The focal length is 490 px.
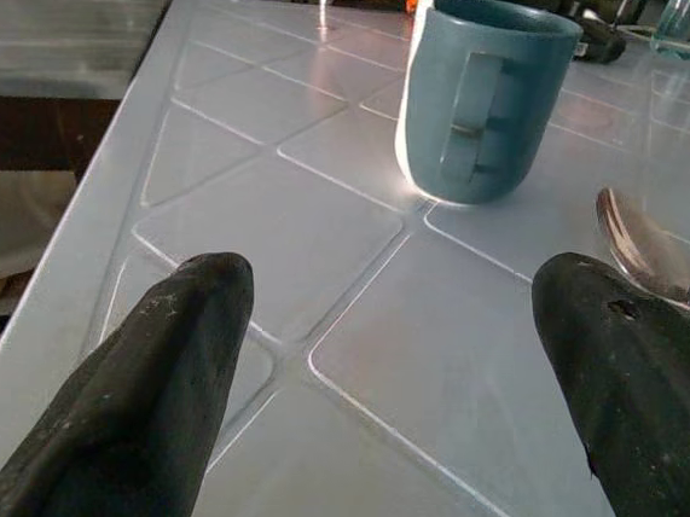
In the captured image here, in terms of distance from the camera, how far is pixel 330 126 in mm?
331

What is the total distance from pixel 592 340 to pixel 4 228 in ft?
3.415

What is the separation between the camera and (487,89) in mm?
207

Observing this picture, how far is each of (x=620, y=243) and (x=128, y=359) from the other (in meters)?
0.237

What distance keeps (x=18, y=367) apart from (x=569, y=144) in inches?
13.77

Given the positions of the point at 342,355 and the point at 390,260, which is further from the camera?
the point at 390,260

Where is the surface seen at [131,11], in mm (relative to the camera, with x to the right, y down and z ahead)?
(-230, -267, 529)

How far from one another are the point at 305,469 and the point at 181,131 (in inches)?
9.20

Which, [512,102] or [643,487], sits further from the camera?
[512,102]

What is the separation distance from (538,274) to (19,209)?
3.435 ft

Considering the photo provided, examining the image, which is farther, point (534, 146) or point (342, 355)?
point (534, 146)

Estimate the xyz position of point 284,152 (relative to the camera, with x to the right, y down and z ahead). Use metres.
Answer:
(-0.036, -0.063, 0.292)

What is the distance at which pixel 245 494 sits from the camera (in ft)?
0.420

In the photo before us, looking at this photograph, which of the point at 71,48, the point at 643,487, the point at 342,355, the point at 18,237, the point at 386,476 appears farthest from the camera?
the point at 18,237

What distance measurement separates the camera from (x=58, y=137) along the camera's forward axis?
40.0cm

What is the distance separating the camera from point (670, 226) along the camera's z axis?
26.9 cm

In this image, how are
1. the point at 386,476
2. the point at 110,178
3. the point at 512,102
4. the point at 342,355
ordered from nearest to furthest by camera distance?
1. the point at 386,476
2. the point at 342,355
3. the point at 512,102
4. the point at 110,178

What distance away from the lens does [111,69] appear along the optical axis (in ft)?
1.270

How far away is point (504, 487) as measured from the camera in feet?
0.448

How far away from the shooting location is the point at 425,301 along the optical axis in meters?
0.197

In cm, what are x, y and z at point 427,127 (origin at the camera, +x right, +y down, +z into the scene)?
(4.0, -6.4, 23.7)

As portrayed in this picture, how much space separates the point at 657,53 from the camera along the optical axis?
0.654 metres

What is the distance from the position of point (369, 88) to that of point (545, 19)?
18.1cm
